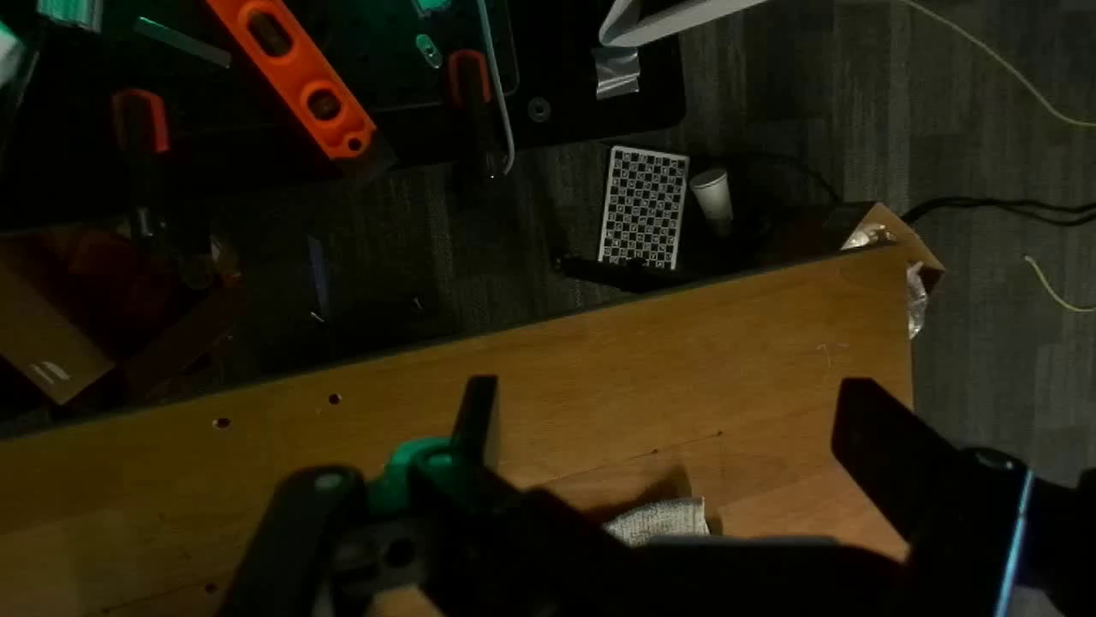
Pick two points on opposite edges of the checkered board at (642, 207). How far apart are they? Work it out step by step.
Actual size ≈ 19.5 cm
Edge pixels: (604, 203), (682, 212)
Size in pixels = √((682 − 604)² + (212 − 203)²) = 79 px
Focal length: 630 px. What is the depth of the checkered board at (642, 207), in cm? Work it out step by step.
Depth = focal length × actual size ÷ size in pixels = 630 × 19.5 ÷ 79 = 155.5 cm
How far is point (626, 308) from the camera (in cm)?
54.8
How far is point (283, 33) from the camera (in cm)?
42.5
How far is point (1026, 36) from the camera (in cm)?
171.7
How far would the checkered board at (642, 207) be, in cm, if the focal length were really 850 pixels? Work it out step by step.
Depth = focal length × actual size ÷ size in pixels = 850 × 19.5 ÷ 79 = 209.8 cm
